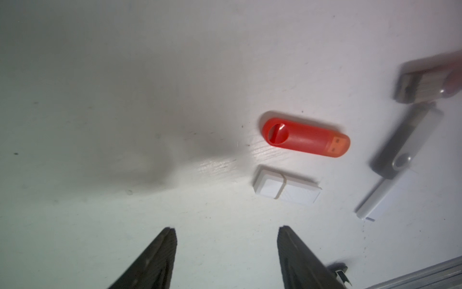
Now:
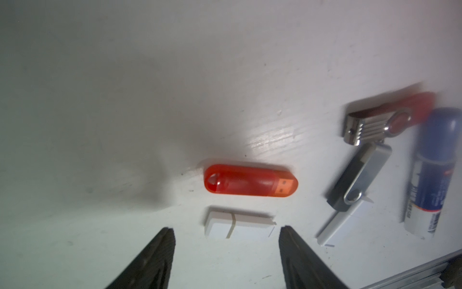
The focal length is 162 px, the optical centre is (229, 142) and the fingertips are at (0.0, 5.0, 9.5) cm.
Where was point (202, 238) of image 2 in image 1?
[248, 200]
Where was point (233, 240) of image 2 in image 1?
[281, 201]
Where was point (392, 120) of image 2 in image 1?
[449, 79]
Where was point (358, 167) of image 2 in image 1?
[409, 132]
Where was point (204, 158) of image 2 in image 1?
[265, 110]
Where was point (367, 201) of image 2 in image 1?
[413, 171]
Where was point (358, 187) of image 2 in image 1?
[407, 152]
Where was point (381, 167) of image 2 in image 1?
[431, 133]
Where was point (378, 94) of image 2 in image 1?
[434, 55]
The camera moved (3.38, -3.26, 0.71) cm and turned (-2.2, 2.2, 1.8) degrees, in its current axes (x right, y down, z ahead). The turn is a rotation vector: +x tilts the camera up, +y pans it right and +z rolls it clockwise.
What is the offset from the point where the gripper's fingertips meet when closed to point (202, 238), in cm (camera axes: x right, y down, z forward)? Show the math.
In image 1: (248, 200)
Lens distortion: small
Corrected for the turn = (248, 200) rotated by (2.2, -2.2, -1.8) degrees = (243, 192)
Shift in y = 192 - 238 = -46 px
Pixels from centre = 192 - 142 = 50 px
Depth = (focal length * move down - pixels from centre * move ahead) / shift = (162 * (-3.26) - 50 * 0.71) / (-46) = (-528.12 - 35.5) / (-46) = -563.62 / (-46) = 12.3 cm
Right of the camera: about -2.1 cm
Down from the camera: about 6.8 cm
From the fingertips = (right, down, depth) - fingertips = (-2.1, 6.8, 12.3) - (0.0, 5.0, 9.5) = (-2.1, 1.8, 2.8) cm
Would closing now pinch that exact spot? no
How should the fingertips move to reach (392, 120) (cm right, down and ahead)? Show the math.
In image 1: (449, 79)
Lens distortion: small
Corrected for the turn = (449, 79) rotated by (2.2, -2.2, -1.8) degrees = (433, 68)
Shift in y = 68 - 120 = -52 px
Pixels from centre = 68 - 142 = -74 px
Depth = (focal length * move down - pixels from centre * move ahead) / shift = (162 * (-3.26) - (-74) * 0.71) / (-52) = (-528.12 - (-52.54)) / (-52) = -475.58 / (-52) = 9.1 cm
Right of the camera = (x - centre x) * depth / focal length = (392 - 229) * 9.1 / 162 = 9.2 cm
Down from the camera = (y - centre y) * depth / focal length = (120 - 142) * 9.1 / 162 = -1.2 cm
From the fingertips = (right, down, depth) - fingertips = (9.2, -1.2, 9.1) - (0.0, 5.0, 9.5) = (9.2, -6.2, -0.4) cm
Would closing now pinch that exact spot? no
